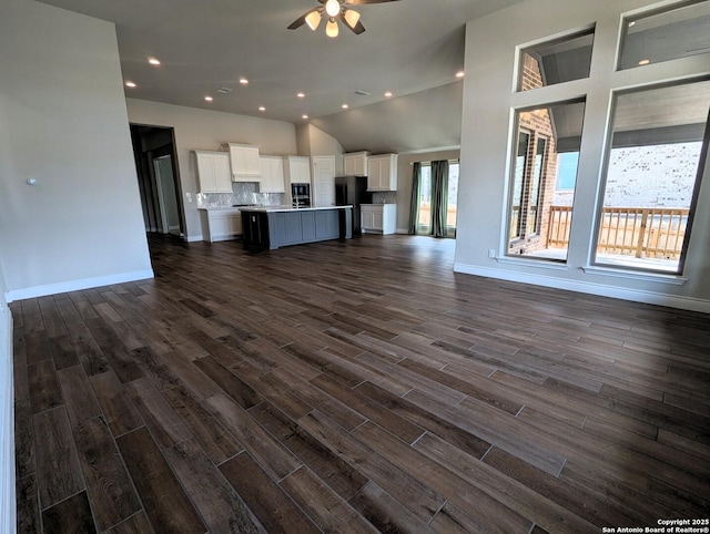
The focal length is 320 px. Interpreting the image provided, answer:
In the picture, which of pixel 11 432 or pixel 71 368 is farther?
pixel 71 368

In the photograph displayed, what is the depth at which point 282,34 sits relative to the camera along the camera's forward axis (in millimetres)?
4414

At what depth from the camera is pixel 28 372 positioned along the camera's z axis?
2262 millimetres

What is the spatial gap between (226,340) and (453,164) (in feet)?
26.6

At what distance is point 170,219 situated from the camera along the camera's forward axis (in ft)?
34.2

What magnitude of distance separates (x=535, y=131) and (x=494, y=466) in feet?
15.0

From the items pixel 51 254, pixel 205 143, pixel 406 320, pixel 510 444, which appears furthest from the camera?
pixel 205 143

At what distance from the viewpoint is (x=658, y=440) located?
1.59 metres

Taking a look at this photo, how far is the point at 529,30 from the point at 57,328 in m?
5.92

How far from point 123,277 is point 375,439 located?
452 cm

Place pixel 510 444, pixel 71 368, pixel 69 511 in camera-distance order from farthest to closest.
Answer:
pixel 71 368 > pixel 510 444 > pixel 69 511

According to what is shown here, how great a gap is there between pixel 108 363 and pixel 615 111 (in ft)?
17.4

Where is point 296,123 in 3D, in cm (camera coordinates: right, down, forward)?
(-178, -439, 990)

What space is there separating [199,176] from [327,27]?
585 cm

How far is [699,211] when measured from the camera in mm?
3162

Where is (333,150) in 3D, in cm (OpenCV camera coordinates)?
(-69, -371, 1026)

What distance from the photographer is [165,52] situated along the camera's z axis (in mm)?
4891

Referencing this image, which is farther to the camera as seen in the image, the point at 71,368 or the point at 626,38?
the point at 626,38

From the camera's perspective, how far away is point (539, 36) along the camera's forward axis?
3744 mm

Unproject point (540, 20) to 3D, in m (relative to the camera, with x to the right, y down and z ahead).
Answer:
(2.13, -2.83, 3.71)

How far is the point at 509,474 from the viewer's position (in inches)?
55.1

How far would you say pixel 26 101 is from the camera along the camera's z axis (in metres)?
3.66

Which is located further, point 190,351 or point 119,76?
point 119,76
